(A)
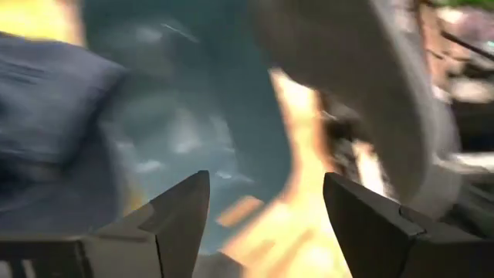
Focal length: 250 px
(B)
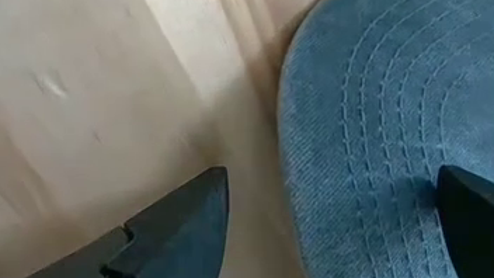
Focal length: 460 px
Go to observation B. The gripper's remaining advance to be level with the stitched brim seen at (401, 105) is 1.5 cm.
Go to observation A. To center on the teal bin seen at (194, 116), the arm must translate left.
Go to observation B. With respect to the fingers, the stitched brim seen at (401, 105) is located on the right.
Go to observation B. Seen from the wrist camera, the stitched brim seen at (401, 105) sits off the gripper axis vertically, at 1.4 cm up.
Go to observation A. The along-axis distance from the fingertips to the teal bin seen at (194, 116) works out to 25.9 cm.
